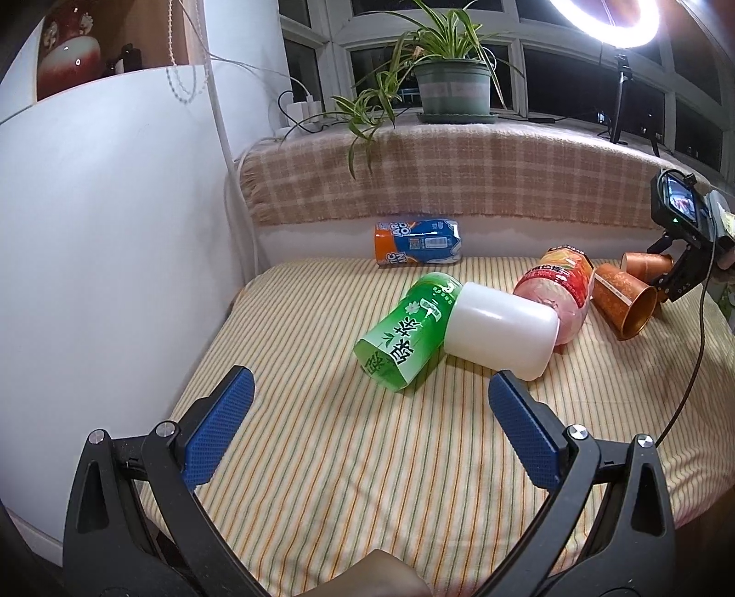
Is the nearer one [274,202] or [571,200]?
[571,200]

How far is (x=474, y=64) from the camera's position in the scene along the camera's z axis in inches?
12.75

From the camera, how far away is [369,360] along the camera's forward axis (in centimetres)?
25.1

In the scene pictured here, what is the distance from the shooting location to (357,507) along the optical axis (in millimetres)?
166

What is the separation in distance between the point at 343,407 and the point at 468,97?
18.80 inches

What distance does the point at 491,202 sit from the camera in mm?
374

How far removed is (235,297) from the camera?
1.509 ft

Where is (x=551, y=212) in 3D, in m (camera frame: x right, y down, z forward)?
(0.279, -0.119, 0.354)

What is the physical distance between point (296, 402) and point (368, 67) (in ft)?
3.80

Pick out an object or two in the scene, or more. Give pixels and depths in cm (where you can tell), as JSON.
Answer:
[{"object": "red-orange labelled cup", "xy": [561, 280], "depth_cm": 21.6}, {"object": "potted plant", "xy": [450, 87], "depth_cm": 36.0}, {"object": "blue-orange can", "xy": [418, 244], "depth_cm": 38.4}, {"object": "white cup", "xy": [501, 331], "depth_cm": 21.5}, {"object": "green cup", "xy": [404, 331], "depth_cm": 23.6}, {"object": "white wall", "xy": [115, 230]}]

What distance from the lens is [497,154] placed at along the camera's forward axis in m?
0.33

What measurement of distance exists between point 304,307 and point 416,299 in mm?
171

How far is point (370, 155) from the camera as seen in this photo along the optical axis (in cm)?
36.9

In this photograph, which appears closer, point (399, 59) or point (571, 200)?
point (399, 59)

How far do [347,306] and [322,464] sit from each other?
206 millimetres

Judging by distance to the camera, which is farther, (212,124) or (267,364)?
(212,124)

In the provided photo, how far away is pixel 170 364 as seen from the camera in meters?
0.31

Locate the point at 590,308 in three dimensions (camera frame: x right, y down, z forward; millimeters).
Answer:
(288, 24, 285)
